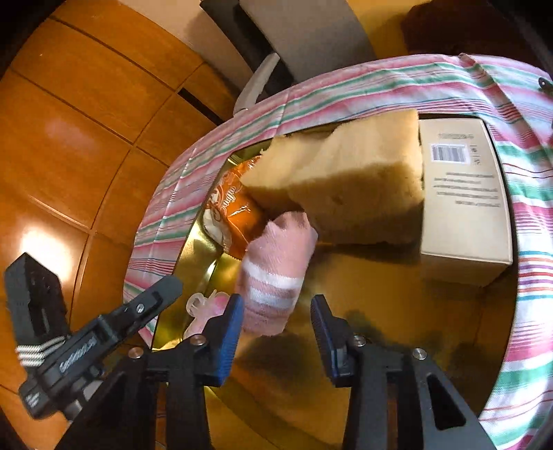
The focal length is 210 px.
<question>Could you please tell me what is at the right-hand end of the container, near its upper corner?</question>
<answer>It is a white box with a barcode and printed text on it.</answer>
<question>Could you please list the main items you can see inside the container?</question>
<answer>Sponges, an orange packet, a striped pink cloth item, a small pink object, a white box</answer>
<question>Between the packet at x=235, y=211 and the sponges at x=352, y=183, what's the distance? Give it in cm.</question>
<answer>Approximately 11.2 centimetres.</answer>
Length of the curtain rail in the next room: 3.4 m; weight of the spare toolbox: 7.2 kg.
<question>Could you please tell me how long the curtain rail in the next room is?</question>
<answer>3.4 m</answer>
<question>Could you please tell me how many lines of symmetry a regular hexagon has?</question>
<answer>A regular hexagon has six lines of symmetry.</answer>
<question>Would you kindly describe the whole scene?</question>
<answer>A black robotic gripper is reaching into a shiny, gold-coloured container that holds several small items. The container rests on a multicoloured striped cloth, with a glossy brown tiled surface to the left. Part of what looks like a chair is visible at the top.</answer>
